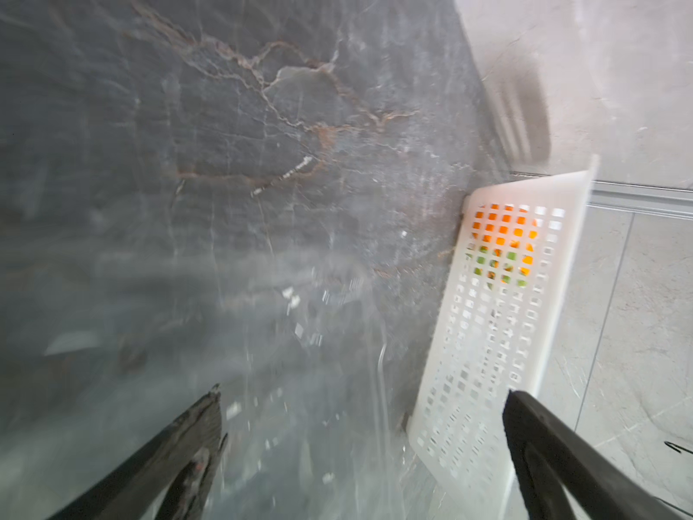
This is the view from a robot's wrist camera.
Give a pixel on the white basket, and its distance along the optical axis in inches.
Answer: (513, 342), 9.8 in
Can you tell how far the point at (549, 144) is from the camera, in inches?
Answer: 15.1 in
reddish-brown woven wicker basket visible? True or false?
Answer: false
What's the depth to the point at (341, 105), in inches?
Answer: 5.5 in
